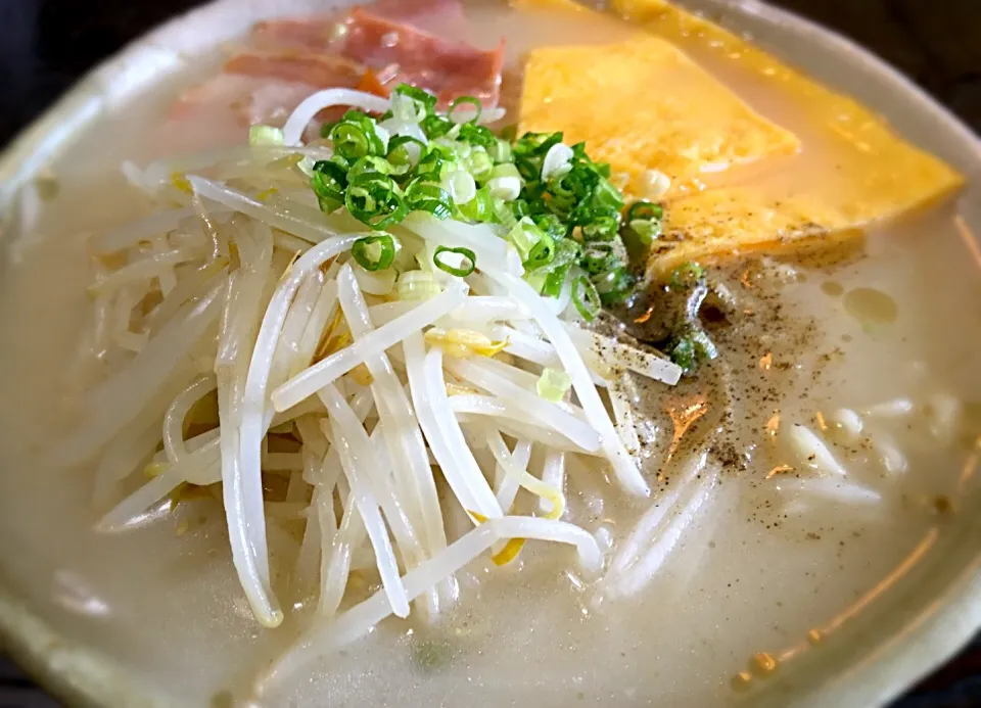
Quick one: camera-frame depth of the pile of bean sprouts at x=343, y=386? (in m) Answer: ~0.162 m
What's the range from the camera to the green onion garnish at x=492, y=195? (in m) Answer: ~0.180 m
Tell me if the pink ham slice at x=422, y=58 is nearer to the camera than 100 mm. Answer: no
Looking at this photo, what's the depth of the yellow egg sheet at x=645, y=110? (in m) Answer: ~0.224 m
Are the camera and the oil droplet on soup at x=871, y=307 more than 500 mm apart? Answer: no
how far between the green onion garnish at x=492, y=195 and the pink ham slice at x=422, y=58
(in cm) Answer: ~6.7 cm
